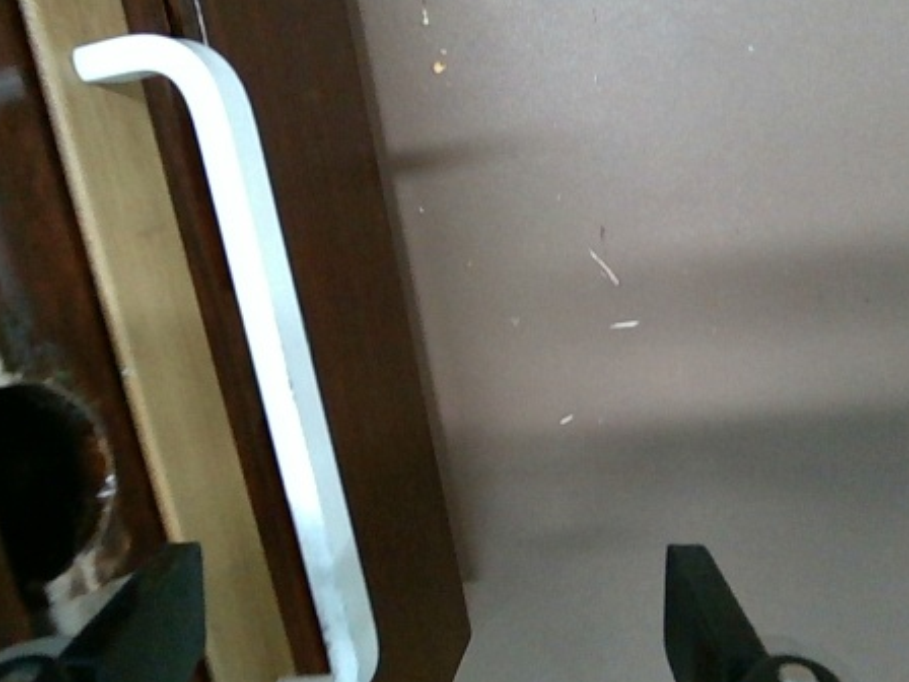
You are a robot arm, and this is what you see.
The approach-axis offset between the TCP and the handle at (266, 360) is 0.9 centimeters.
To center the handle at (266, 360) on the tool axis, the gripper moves 3.7 centimeters to the left and 4.1 centimeters up.
